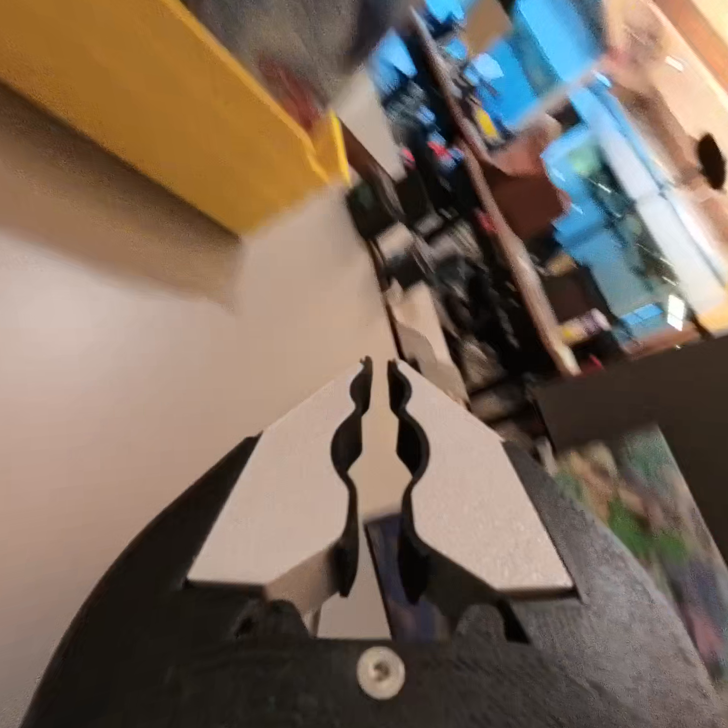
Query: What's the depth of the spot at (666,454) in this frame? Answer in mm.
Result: 250
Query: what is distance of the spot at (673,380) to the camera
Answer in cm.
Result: 30
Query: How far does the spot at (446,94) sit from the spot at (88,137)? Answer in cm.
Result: 237
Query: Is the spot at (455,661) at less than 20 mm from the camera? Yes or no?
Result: No
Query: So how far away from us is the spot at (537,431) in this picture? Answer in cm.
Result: 342
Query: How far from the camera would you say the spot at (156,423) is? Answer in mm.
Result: 213
